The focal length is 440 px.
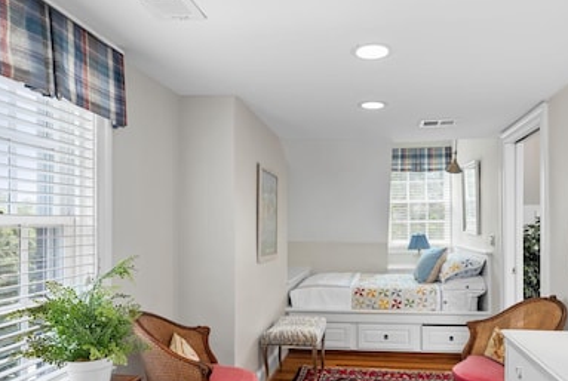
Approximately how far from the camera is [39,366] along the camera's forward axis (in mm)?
1947

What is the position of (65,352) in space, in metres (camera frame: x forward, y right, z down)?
(1.69, -0.80, 0.61)

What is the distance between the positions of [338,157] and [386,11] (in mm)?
3396

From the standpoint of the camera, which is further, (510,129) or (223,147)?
(510,129)

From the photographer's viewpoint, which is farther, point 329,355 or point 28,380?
point 329,355

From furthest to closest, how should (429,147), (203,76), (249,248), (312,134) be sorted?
1. (429,147)
2. (312,134)
3. (249,248)
4. (203,76)

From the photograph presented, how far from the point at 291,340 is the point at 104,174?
6.73 feet

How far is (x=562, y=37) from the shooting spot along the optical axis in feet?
6.70

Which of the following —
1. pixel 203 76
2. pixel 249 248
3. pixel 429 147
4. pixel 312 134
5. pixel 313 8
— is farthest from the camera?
pixel 429 147

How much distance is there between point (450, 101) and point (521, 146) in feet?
4.67

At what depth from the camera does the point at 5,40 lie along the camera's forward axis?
172 cm

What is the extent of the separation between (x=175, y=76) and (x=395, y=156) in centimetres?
441

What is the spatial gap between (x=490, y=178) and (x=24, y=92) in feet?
14.0

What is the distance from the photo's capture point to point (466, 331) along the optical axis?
432 centimetres

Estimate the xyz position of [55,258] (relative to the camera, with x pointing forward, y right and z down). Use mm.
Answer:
(2090, -1021, 318)

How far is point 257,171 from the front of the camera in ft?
12.1

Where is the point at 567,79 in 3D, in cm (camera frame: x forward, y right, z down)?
(260, 172, -67)

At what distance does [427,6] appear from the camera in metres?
1.81

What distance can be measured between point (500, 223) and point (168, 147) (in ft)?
10.3

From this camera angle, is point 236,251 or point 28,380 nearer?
point 28,380

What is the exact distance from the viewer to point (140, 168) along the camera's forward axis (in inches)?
107

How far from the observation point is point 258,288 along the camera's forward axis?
367 centimetres

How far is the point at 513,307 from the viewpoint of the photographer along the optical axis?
2826mm
